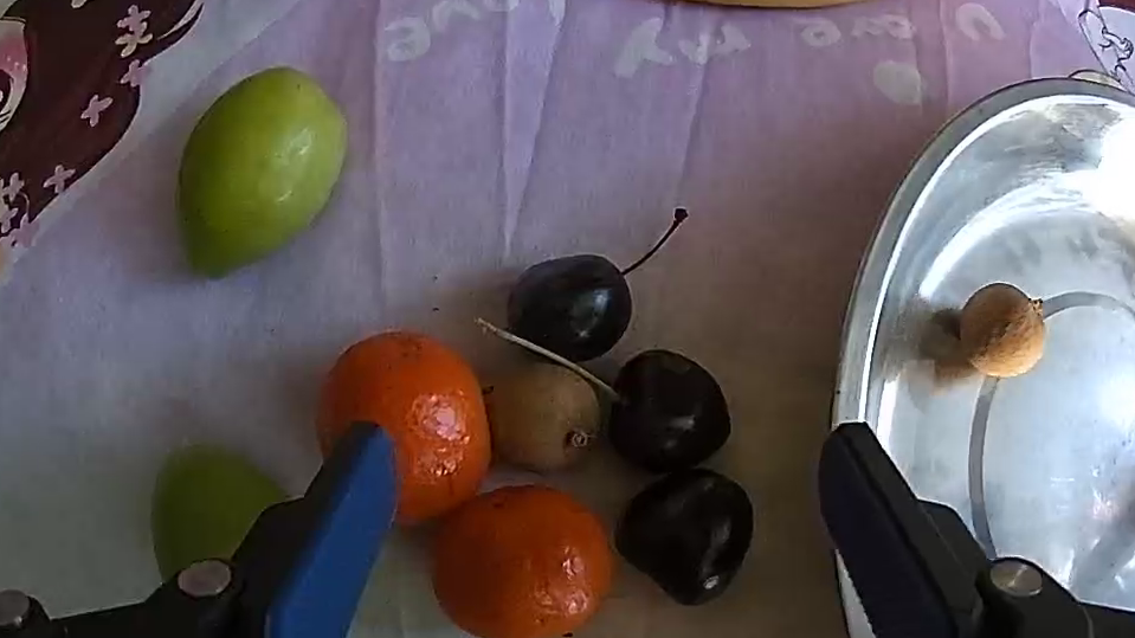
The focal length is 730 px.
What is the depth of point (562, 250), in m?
0.183
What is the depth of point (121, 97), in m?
0.181
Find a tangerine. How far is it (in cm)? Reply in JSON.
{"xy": [400, 380], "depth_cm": 13.7}
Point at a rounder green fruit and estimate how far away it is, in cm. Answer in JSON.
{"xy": [262, 161], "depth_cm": 15.2}
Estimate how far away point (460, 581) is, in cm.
13.1
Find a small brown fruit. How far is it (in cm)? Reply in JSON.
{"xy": [1005, 332], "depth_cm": 16.9}
